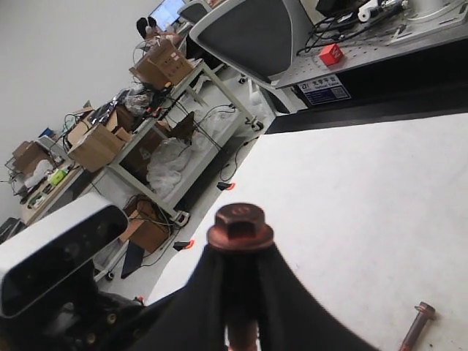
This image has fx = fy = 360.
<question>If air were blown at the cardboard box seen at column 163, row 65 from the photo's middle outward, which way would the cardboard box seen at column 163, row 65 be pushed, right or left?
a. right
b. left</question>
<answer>b</answer>
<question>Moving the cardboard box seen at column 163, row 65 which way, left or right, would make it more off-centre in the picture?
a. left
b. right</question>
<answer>a</answer>
